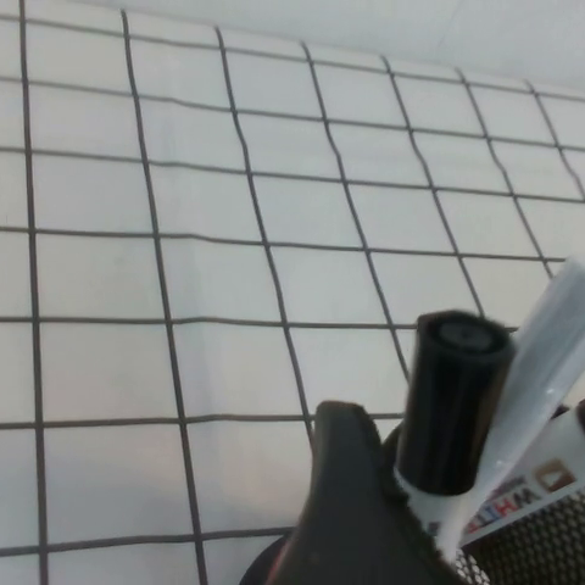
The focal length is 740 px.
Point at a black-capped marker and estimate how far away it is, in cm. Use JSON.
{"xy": [450, 402], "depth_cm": 12.2}
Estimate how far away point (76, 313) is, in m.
0.26
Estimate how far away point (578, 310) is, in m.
0.14
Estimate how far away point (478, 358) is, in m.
0.12
